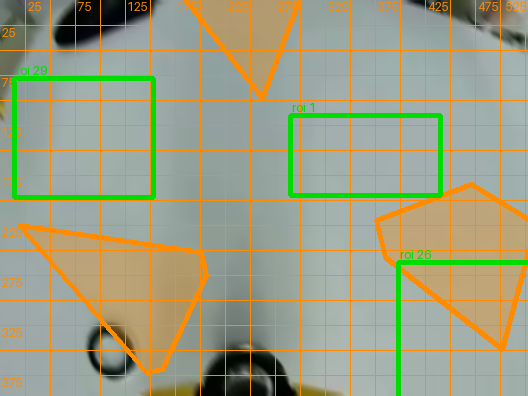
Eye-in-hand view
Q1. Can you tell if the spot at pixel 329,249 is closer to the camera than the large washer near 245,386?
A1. no

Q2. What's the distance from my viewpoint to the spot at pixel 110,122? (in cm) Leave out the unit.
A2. 22

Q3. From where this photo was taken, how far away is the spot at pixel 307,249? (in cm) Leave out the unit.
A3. 19

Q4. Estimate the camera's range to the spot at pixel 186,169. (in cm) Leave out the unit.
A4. 21

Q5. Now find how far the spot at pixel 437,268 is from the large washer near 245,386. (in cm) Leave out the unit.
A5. 16

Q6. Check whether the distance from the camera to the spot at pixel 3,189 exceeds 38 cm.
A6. no

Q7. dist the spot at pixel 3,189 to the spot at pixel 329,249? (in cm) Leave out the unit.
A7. 26

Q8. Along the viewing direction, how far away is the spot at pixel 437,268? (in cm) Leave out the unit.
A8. 19

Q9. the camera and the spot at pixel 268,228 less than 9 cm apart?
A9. no

